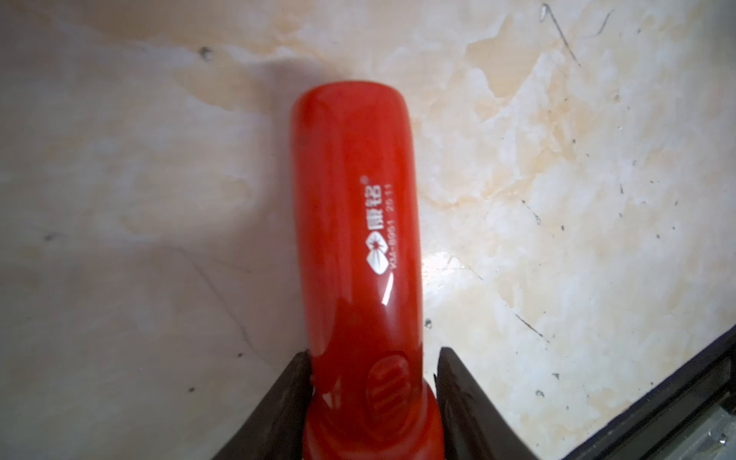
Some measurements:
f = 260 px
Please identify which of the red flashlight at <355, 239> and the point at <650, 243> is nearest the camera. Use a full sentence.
Weighing the red flashlight at <355, 239> against the point at <650, 243> for camera distance, the nearer is the red flashlight at <355, 239>.
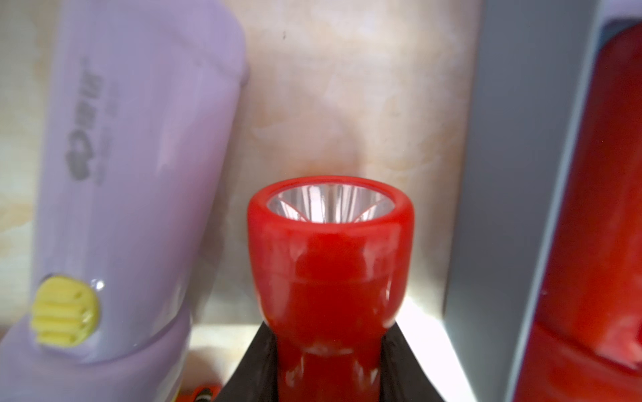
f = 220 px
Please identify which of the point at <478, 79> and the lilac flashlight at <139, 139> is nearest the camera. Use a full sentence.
Weighing the point at <478, 79> against the lilac flashlight at <139, 139> for camera distance, the nearer is the lilac flashlight at <139, 139>.
